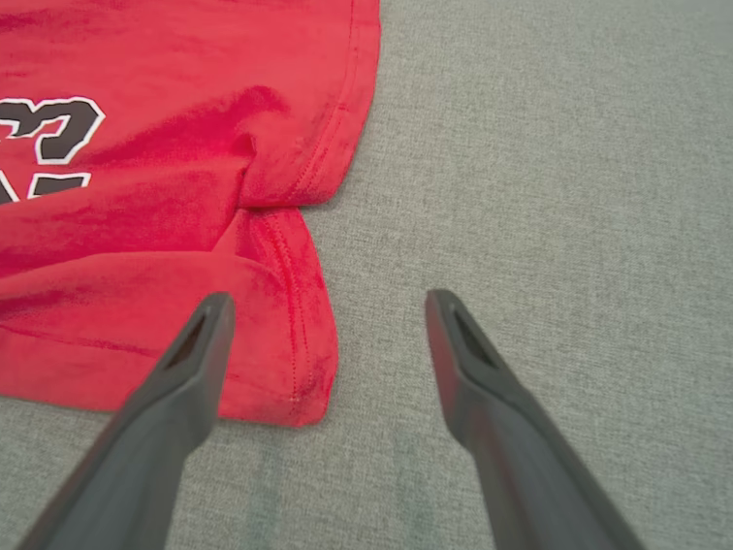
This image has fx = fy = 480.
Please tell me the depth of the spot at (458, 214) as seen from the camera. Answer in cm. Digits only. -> 23.1
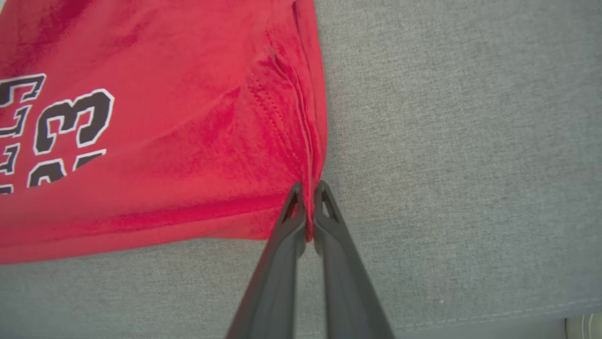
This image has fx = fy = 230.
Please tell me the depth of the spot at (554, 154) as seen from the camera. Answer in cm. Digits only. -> 12.5
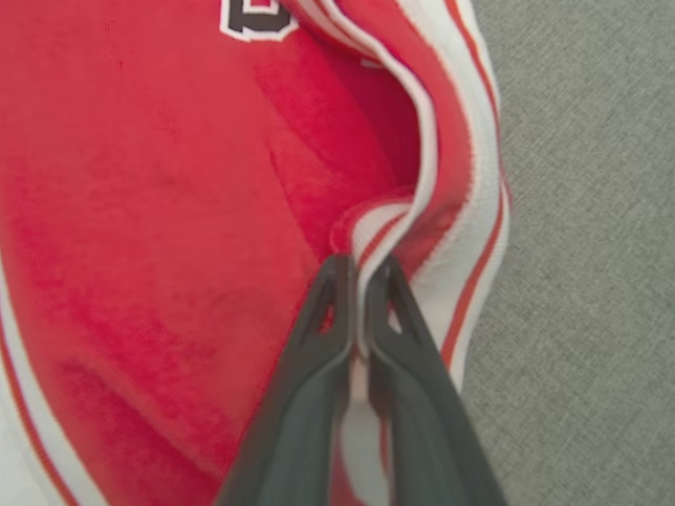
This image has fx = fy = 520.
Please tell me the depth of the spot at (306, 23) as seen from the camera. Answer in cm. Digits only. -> 12.7
